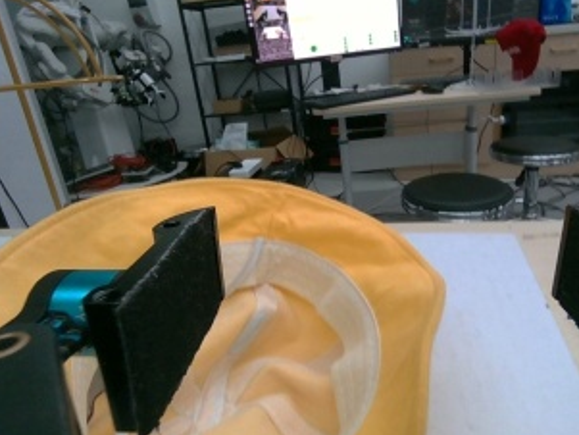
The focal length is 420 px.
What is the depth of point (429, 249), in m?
0.391
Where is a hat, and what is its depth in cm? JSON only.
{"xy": [522, 35], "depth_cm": 139.9}
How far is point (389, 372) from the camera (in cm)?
18.1
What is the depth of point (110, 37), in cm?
290.1
